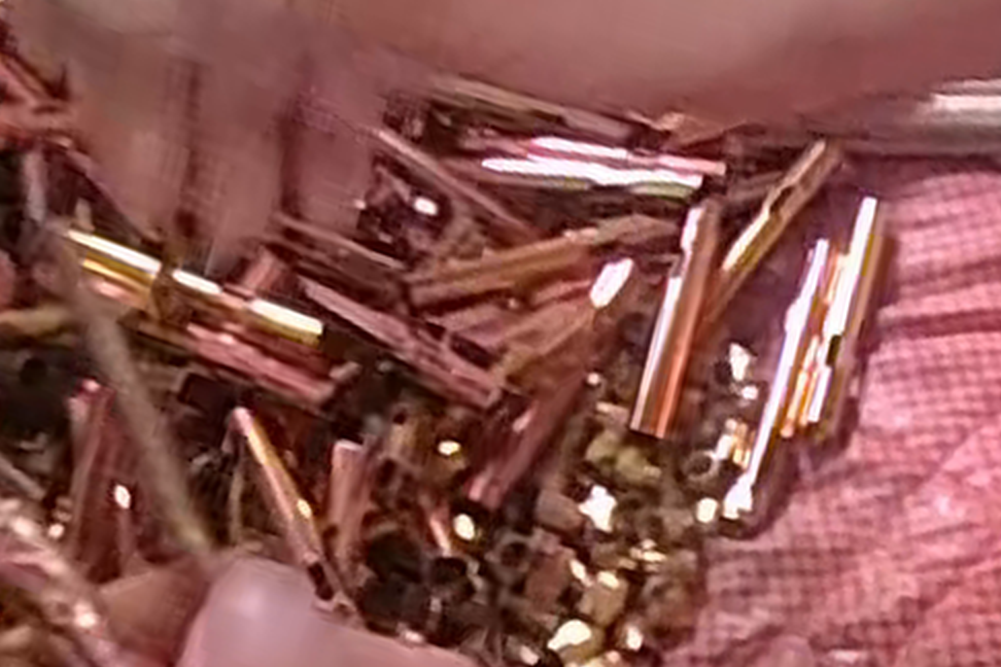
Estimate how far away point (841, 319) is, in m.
0.319
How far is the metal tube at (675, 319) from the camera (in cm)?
31.5
